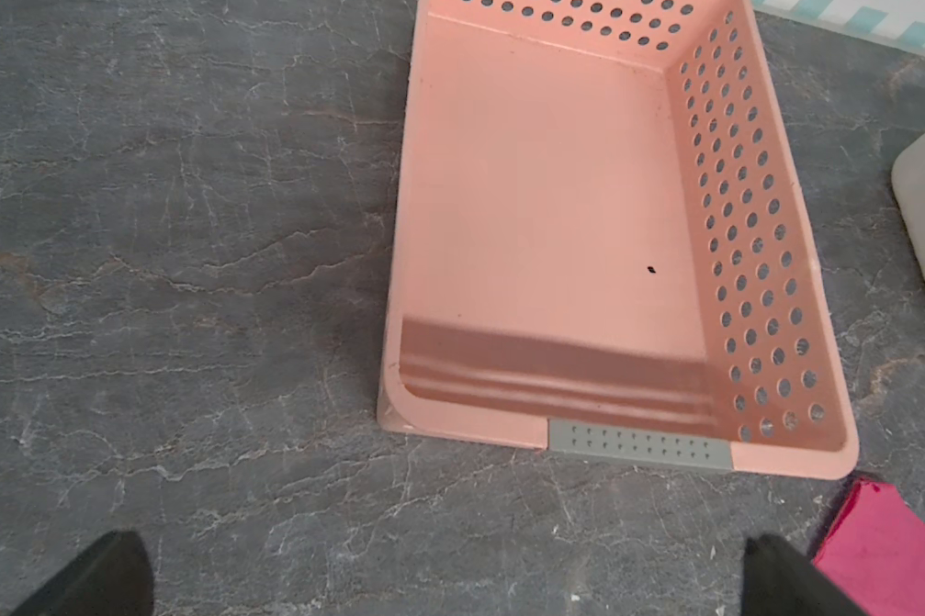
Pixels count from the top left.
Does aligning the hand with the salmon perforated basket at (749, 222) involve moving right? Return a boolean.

True

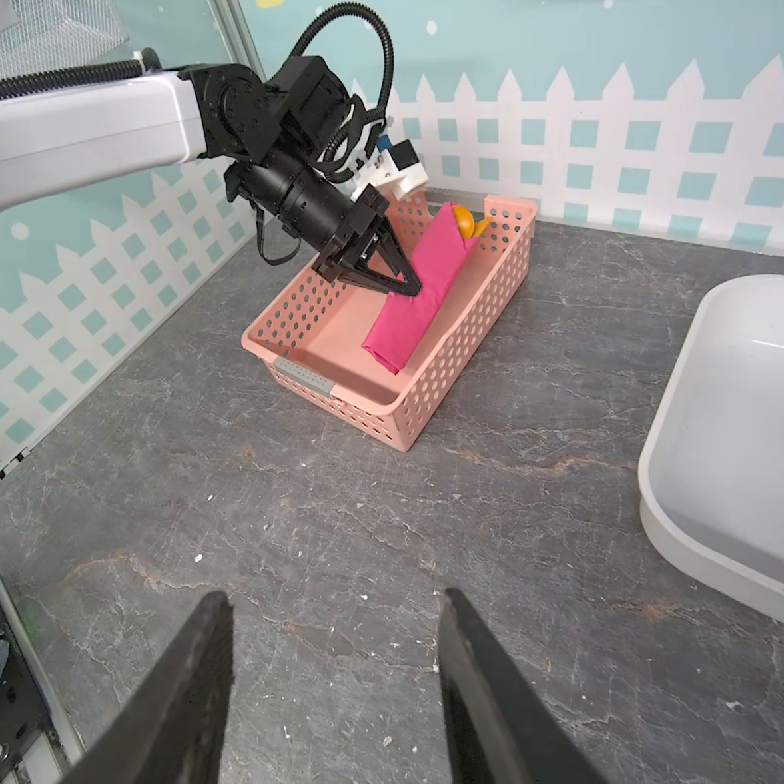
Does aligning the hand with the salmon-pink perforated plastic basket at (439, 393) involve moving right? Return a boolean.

True

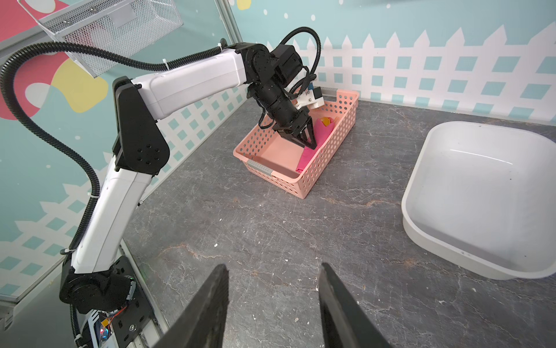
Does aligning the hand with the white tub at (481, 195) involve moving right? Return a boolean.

True

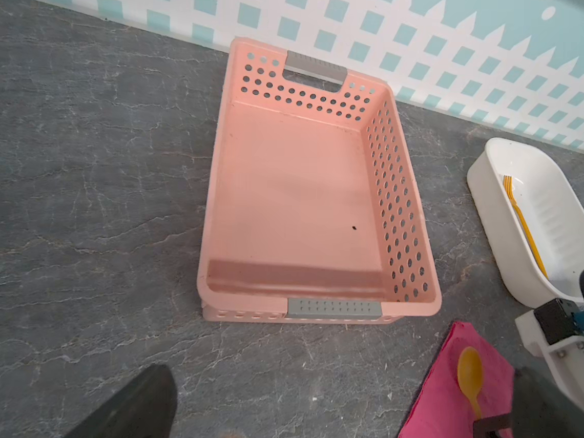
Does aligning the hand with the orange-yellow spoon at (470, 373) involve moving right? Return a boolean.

True

